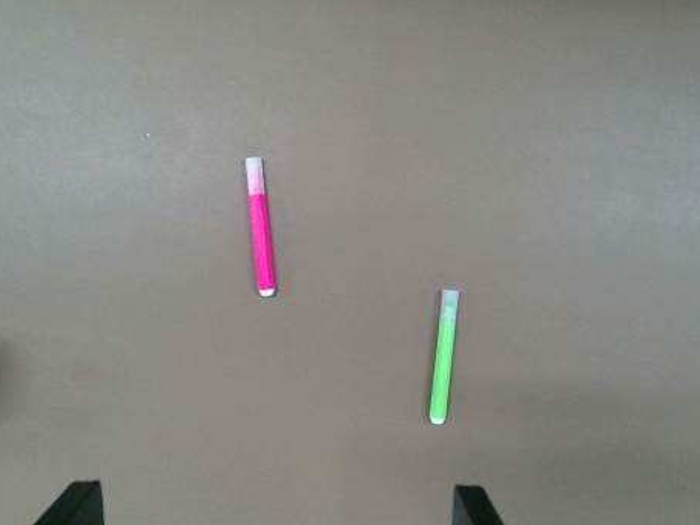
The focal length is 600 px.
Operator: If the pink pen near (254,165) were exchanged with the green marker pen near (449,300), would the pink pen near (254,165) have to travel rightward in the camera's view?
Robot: yes
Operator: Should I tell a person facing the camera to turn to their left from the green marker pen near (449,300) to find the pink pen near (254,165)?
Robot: no
